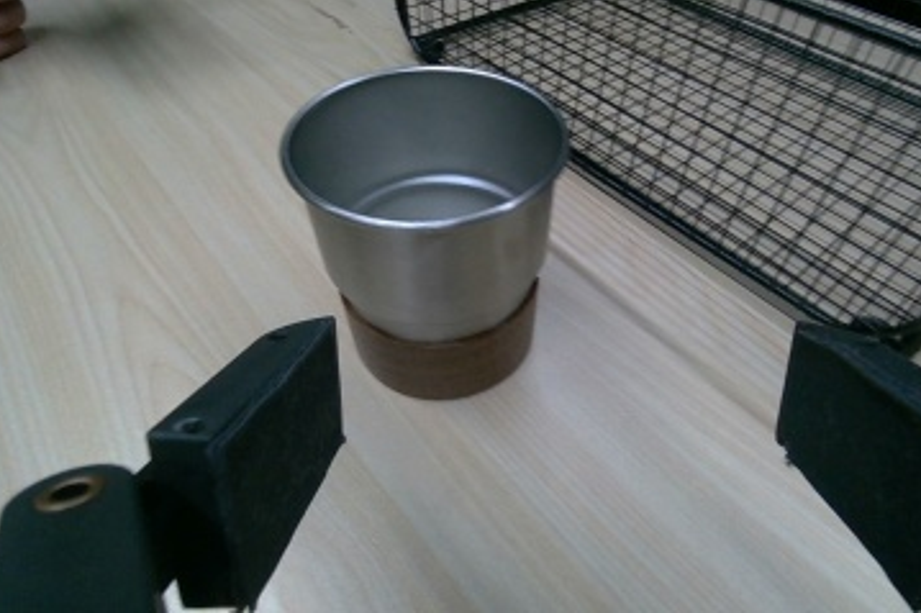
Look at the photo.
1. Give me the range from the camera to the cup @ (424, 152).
Roughly 19.8 cm.
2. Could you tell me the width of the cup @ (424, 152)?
I'd say 6.8 cm.
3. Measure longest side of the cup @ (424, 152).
Around 10.5 cm long.
